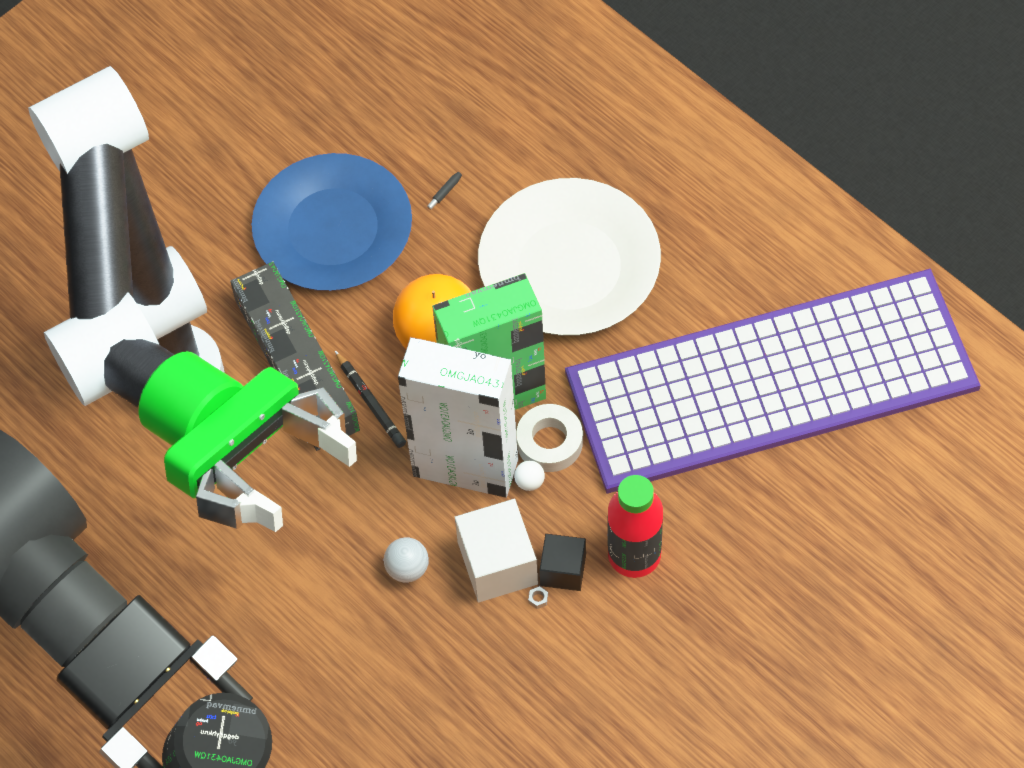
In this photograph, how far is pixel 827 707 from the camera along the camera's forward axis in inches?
87.26

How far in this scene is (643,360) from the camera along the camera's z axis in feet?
7.753

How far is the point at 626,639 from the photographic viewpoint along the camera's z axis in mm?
2252

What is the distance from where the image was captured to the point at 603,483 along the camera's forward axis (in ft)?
7.608

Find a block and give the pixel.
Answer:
(562,562)

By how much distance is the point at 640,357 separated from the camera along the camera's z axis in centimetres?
236.5

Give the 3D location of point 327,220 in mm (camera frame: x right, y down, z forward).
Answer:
(-177, -157, 2461)

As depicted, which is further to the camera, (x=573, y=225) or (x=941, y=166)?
(x=941, y=166)

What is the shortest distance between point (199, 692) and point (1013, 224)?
1.392m

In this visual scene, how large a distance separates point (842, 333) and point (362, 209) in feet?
1.558

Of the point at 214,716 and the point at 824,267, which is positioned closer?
the point at 214,716

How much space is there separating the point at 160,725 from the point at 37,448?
11.87 inches

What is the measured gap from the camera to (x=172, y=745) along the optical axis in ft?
6.314

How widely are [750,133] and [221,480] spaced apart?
77.9cm

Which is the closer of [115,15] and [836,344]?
[836,344]

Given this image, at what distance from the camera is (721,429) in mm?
2327

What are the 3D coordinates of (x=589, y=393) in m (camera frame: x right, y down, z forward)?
(0.071, 0.009, 2.349)

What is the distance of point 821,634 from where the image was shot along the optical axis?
7.377 ft
